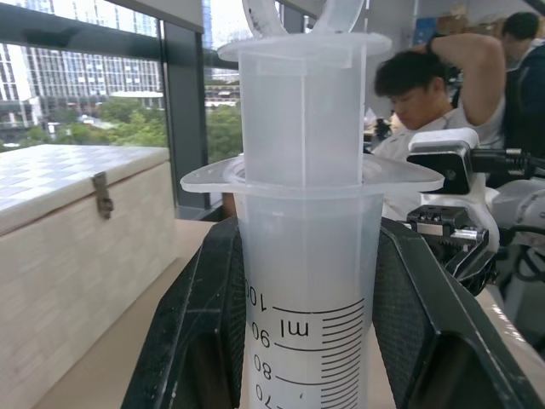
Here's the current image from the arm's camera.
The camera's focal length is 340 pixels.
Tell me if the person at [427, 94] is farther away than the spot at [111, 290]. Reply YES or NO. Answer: YES
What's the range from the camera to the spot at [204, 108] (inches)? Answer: Around 37.2 in
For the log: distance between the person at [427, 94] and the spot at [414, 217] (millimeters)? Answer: Around 835 mm
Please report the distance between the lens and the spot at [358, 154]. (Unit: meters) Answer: Around 0.072 m
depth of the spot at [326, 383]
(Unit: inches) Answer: Around 3.3 in
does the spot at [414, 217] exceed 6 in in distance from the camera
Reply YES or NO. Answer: YES
